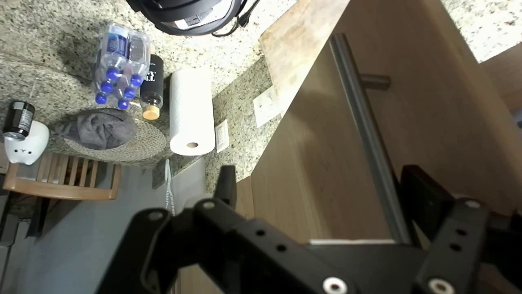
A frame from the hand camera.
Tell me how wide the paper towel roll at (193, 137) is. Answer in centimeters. Around 15.1 centimeters.
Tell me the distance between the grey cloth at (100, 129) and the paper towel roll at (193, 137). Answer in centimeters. Around 35.4 centimeters.
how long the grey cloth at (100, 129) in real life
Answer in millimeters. Around 299 millimeters.
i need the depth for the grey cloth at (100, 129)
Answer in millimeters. Around 1069 millimeters.
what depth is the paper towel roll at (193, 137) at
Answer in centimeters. Around 100.2 centimeters.
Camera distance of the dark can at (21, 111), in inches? Around 37.0 inches.
